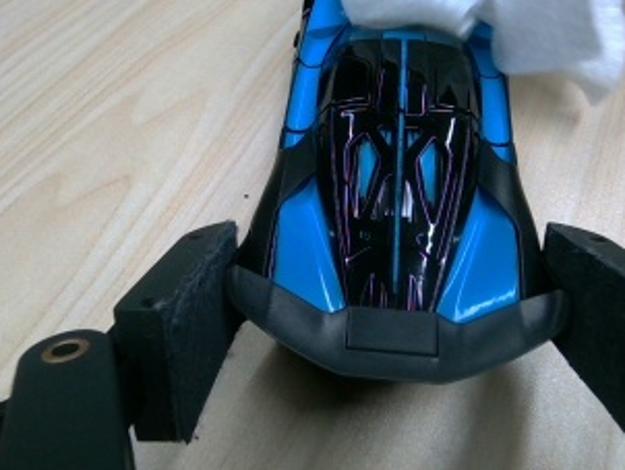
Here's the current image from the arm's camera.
> What width must the gripper clear to close on the blue toy car located at (388, 276)?
(A) 0.005 m
(B) 0.012 m
(C) 0.055 m
(D) 0.025 m
(C) 0.055 m
> What's the camera's distance to the blue toy car located at (388, 276)?
(A) 0.081 m
(B) 0.055 m
(A) 0.081 m
> I need the actual distance from the blue toy car located at (388, 276) to the white wipe located at (555, 17), not the on-screen one.
(A) 0.082 m
(B) 0.133 m
(A) 0.082 m
